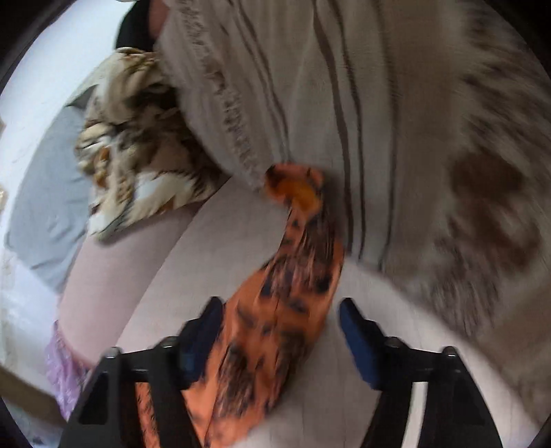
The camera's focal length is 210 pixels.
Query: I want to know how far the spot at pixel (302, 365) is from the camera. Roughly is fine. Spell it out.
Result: Sixteen centimetres.
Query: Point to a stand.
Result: No stand in view.
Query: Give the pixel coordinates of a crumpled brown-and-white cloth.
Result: (138, 145)
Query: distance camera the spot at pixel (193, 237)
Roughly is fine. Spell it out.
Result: Forty centimetres.
